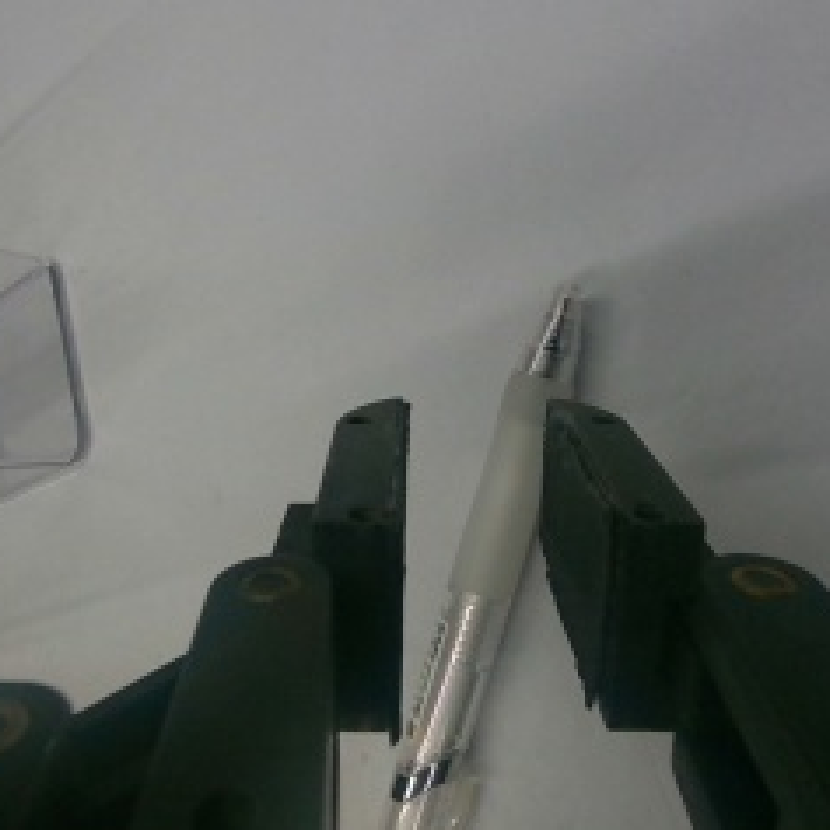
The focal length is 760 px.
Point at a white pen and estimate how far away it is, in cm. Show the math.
Position in the image: (429, 803)
Edge pixels: (457, 558), (518, 573)
Apparent size = √((518 − 457)² + (573 − 558)²) = 63 px
Physical size ≈ 1.1 cm
Depth = focal length × physical size ÷ apparent size = 760 × 1.1 ÷ 63 = 13.3 cm
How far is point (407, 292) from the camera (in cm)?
15.3
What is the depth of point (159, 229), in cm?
19.1
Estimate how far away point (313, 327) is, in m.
0.17
